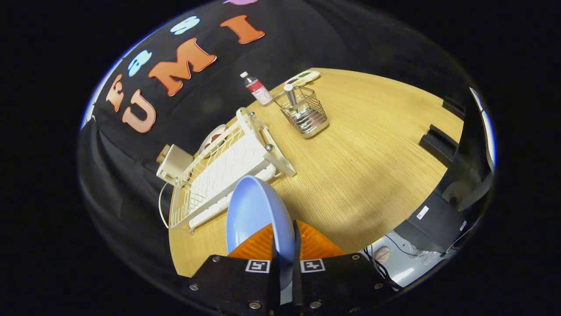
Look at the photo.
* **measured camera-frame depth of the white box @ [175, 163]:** 49.9 centimetres
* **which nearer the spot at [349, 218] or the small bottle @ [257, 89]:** the spot at [349, 218]
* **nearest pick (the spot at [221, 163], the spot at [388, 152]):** the spot at [388, 152]
